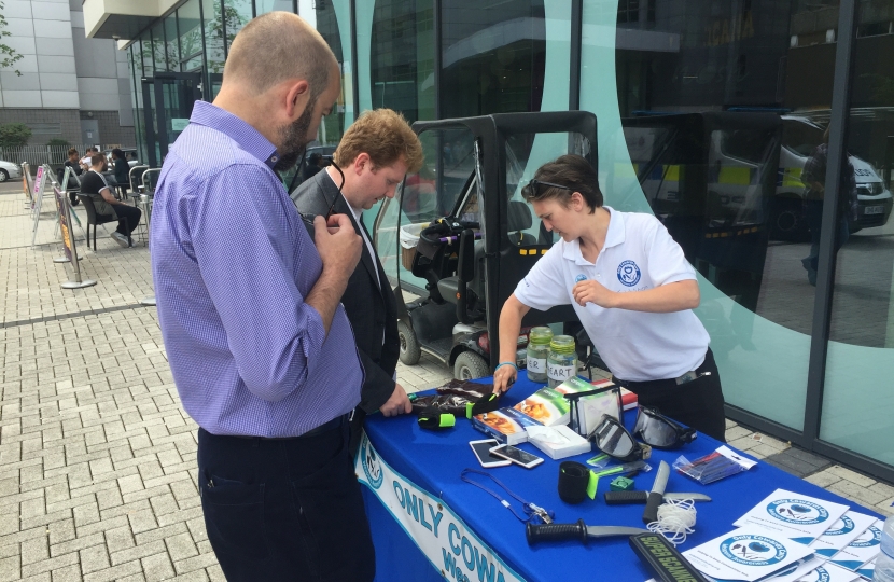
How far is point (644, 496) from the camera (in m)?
1.689
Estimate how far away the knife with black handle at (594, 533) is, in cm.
154.0
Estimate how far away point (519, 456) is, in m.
1.939
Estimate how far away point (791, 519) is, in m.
1.615
